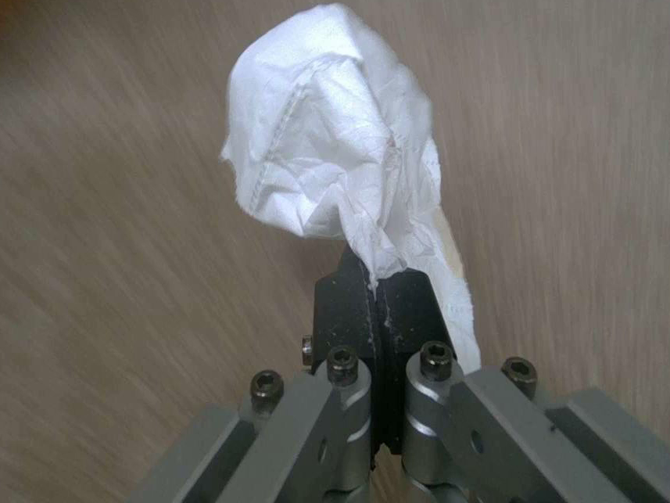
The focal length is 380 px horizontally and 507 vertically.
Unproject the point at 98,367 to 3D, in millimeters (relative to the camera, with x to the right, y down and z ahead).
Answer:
(-120, 44, 190)

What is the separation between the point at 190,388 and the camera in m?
0.189

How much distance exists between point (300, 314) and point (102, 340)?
104 millimetres

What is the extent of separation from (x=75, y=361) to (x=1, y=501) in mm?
50

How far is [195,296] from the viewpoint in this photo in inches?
8.40

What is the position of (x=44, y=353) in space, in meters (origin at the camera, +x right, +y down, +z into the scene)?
(-0.150, 0.040, 0.191)

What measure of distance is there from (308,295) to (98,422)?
114 millimetres

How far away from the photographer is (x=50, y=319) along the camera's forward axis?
200 mm

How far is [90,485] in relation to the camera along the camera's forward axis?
16.5cm

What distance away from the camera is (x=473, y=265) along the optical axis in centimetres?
23.7

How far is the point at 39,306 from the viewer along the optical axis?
0.203 meters

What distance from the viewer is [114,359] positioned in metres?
0.193

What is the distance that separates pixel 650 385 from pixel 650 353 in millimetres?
17

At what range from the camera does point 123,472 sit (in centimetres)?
16.8

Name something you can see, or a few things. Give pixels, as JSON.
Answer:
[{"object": "tissue", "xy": [331, 134]}]
